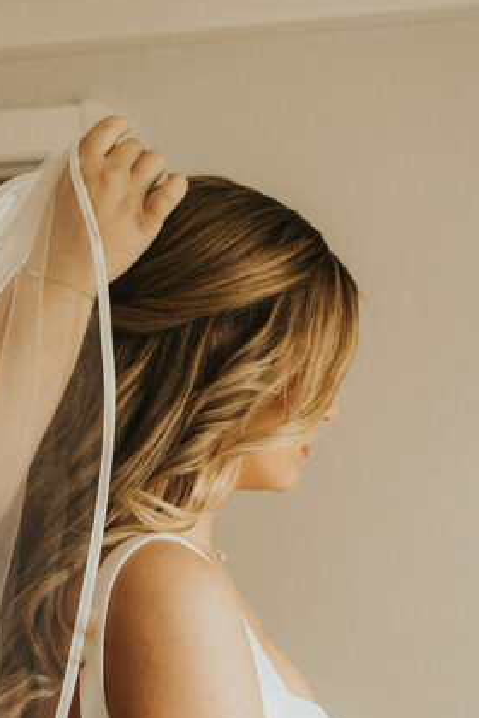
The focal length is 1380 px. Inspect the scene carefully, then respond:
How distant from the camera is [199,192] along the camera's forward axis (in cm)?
113

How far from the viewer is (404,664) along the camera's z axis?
2.22 metres

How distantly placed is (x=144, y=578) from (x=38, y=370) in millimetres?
208

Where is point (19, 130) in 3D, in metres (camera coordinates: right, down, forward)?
(-0.40, -0.41, 2.49)

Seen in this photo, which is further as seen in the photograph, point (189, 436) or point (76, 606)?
point (189, 436)

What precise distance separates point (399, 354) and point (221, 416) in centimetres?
124

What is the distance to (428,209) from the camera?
233 cm

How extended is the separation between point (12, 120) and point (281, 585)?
0.96 meters

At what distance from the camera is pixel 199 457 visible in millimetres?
1094

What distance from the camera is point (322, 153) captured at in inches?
94.2

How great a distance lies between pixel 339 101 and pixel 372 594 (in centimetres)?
84

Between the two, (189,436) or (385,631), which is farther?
(385,631)

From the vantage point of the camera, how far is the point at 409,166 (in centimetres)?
235

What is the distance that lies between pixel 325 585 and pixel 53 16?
1.13 meters

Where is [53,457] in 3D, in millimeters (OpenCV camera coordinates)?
(-118, 62, 869)

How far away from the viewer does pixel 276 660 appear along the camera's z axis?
4.38ft

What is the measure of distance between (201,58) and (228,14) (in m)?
0.09

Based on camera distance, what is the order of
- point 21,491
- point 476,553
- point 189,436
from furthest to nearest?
point 476,553
point 189,436
point 21,491

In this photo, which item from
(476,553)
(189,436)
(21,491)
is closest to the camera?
(21,491)

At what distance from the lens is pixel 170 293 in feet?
3.57

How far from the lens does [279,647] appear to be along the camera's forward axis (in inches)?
89.6

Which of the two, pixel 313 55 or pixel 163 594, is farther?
pixel 313 55

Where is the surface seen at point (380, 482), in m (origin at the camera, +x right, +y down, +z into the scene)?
(0.23, 0.20, 2.27)
